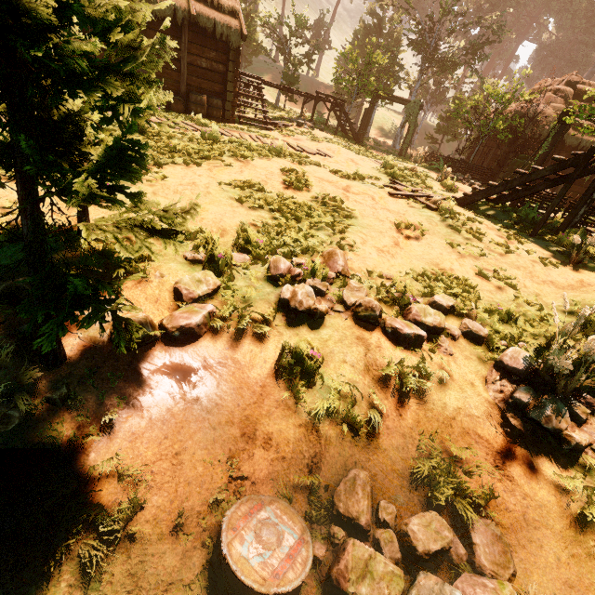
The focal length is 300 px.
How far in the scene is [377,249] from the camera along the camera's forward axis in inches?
238

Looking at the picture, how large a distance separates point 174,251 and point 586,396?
5073mm

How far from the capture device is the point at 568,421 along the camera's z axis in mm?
3463

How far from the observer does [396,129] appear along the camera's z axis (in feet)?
141

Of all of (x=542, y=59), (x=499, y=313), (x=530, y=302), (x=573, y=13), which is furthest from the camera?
(x=542, y=59)

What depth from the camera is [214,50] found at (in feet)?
41.3

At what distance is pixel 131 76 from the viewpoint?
1608 millimetres

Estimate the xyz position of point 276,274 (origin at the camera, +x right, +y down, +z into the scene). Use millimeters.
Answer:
(-302, -329, 4297)

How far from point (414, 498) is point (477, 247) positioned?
18.2 feet

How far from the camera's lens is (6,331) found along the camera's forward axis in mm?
2697

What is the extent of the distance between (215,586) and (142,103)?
330cm

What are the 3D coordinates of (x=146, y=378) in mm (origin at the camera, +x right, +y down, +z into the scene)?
(-1521, 819, 2996)

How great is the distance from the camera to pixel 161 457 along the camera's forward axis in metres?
2.66

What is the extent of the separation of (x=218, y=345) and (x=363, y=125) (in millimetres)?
23764

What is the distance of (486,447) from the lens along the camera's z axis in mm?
3510

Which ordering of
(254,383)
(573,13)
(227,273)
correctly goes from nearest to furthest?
(254,383)
(227,273)
(573,13)

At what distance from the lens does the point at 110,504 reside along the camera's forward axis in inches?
92.5

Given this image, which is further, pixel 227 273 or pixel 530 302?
pixel 530 302

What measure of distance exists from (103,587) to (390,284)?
448 centimetres

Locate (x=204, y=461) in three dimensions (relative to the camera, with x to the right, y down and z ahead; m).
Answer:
(-0.87, 1.54, 2.79)

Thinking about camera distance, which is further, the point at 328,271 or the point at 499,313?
the point at 499,313

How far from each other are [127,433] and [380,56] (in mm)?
25172

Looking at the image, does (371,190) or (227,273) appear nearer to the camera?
(227,273)
